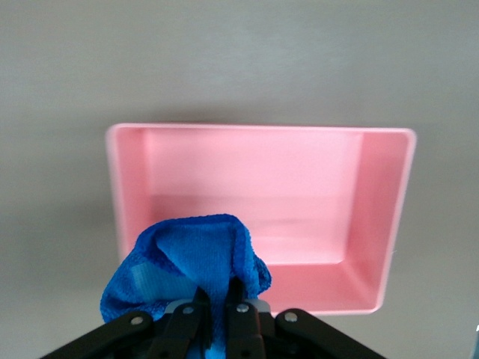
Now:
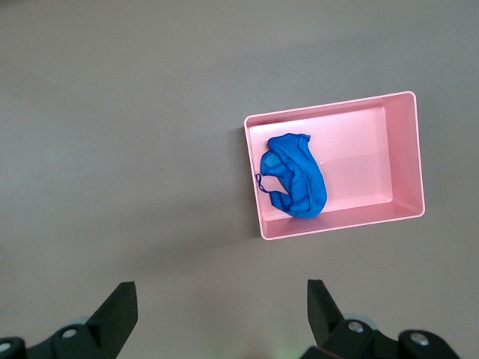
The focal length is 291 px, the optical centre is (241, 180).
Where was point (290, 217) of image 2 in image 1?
hidden
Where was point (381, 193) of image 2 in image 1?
[328, 250]
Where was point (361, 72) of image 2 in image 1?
[341, 71]
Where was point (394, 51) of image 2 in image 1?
[400, 49]
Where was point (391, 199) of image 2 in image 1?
[340, 260]
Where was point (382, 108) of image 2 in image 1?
[359, 136]
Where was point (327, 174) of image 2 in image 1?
[259, 216]
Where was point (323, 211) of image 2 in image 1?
hidden
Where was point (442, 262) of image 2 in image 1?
[383, 338]
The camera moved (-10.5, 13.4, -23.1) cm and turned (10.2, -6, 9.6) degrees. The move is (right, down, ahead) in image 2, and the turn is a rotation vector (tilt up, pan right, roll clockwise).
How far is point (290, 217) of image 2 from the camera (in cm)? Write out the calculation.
Match in image 1: hidden, so can't triangulate
Estimated depth ≈ 65.7 cm
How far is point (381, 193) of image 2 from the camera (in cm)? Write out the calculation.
Match in image 1: (328, 250)
Lens distortion: small
Without the rotation = (328, 250) rotated by (-10.2, 6, -9.6) degrees = (385, 292)
Disparity in y = 292 − 193 = 99 px
Pixels from centre = 292 − 180 = 112 px
Depth = (focal length × move down − pixels from centre × move ahead) ÷ disparity = (291 × 13.4 − 112 × (-23.1)) ÷ 99 = (3899.4 − (-2587.2)) ÷ 99 = 6486.6 ÷ 99 = 65.5 cm
